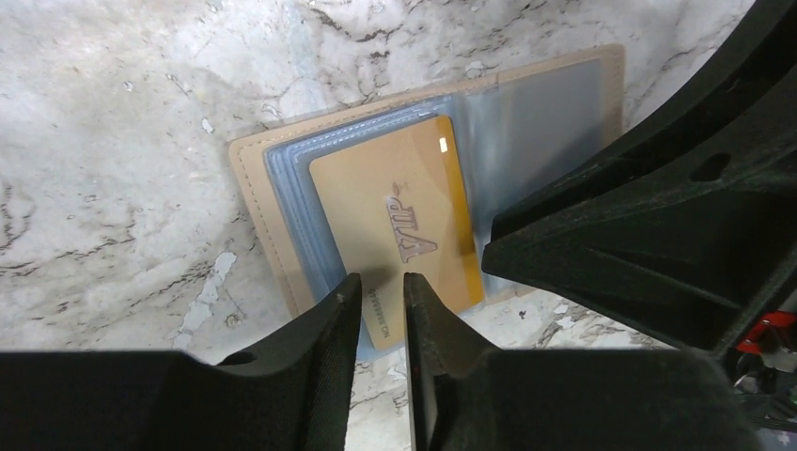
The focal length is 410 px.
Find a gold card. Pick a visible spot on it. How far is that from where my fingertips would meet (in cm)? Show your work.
Where the fingertips would meet: at (382, 281), depth: about 14.9 cm
Gold card: at (388, 182), depth: about 15.5 cm
Forward = object depth - fingertip depth = 15.5 - 14.9 = 0.6 cm
Right of the fingertips: about 0.2 cm
Down from the fingertips: about -3.7 cm
Total distance = sqrt(forward^2 + right^2 + down^2) = sqrt(0.6^2 + 0.2^2 + (-3.7)^2) = 3.8 cm
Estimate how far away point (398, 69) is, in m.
0.147
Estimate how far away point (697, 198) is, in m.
0.114
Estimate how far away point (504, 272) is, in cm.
15.7
